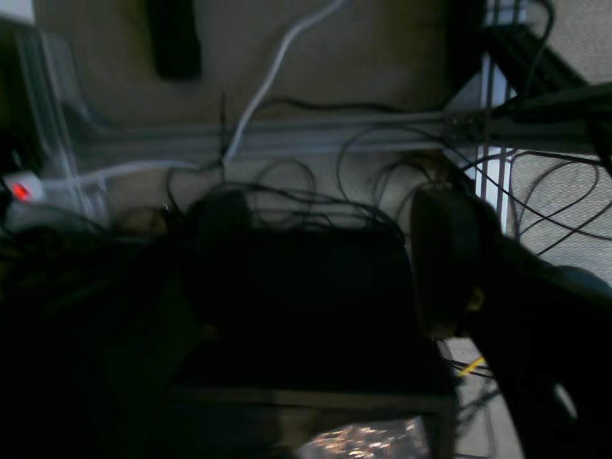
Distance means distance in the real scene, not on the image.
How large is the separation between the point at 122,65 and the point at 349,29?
1.484ft

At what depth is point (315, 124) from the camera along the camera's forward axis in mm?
679

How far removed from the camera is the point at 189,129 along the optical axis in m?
0.726

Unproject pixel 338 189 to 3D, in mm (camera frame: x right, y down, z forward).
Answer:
(69, -82, 707)

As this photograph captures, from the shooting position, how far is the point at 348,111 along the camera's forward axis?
0.662 m

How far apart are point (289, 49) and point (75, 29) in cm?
43.2

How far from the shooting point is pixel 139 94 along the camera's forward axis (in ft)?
2.393

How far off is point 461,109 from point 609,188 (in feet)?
1.087

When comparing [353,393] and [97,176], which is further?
[97,176]

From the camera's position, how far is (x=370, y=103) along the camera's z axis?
65.0 cm

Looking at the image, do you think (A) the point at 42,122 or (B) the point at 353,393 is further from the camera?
(A) the point at 42,122

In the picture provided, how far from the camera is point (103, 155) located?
2.563ft

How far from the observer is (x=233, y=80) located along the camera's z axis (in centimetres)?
68.4

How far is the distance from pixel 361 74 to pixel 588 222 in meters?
0.530

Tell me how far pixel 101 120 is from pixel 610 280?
3.622 ft

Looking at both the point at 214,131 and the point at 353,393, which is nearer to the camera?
the point at 353,393

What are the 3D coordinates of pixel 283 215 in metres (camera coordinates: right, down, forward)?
(-0.046, -0.029, 0.745)

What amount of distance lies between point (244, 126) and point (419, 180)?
1.185ft

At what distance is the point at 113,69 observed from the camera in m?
0.728

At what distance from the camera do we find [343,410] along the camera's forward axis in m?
0.249

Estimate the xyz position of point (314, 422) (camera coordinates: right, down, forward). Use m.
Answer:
(0.007, 0.144, 0.256)
